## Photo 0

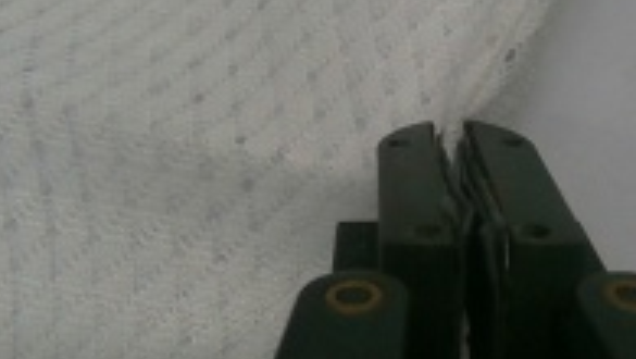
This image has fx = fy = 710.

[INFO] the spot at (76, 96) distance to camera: 6 inches
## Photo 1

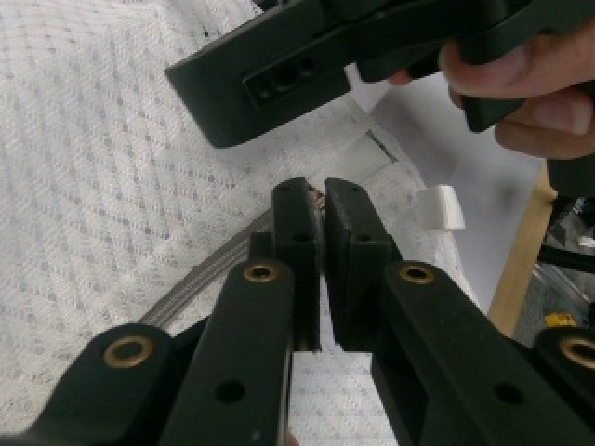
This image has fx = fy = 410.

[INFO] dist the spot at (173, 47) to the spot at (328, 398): 6 inches
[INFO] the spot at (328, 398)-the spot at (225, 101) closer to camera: the spot at (225, 101)
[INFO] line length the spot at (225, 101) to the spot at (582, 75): 4 inches
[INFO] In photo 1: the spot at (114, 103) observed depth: 5 inches
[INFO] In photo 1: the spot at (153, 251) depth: 5 inches
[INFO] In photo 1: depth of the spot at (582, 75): 4 inches
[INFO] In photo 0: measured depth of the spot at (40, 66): 6 inches
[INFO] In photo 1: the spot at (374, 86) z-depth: 8 inches
